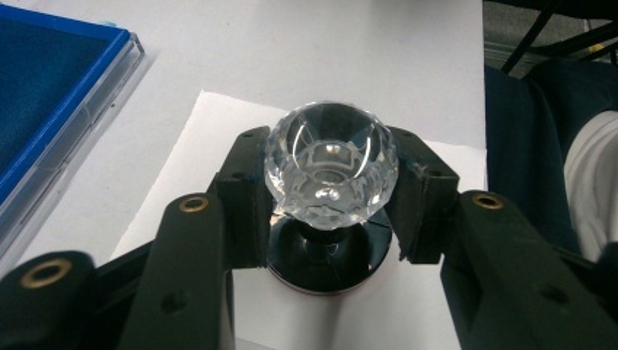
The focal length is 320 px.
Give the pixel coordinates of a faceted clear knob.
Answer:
(331,171)

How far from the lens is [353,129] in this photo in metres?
0.085

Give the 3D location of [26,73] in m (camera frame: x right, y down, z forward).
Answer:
(-0.138, -0.050, 0.154)

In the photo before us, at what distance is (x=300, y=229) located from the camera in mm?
104

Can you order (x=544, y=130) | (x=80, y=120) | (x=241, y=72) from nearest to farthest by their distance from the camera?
(x=80, y=120) < (x=241, y=72) < (x=544, y=130)

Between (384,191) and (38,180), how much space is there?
0.478 feet

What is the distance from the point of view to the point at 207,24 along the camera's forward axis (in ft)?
0.643

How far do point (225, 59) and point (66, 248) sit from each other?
0.122 m

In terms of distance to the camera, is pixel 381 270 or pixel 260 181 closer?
pixel 260 181

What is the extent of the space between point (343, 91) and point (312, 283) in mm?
107

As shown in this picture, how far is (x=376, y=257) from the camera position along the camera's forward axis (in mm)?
109

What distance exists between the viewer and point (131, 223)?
5.30 inches

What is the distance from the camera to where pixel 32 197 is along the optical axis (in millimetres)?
134

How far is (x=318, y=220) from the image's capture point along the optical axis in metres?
0.080

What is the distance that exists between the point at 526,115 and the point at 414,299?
231mm

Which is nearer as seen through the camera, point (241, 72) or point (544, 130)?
point (241, 72)

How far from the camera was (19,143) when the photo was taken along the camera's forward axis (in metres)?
0.135

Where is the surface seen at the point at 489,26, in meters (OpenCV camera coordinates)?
(0.708, -0.587, 1.238)
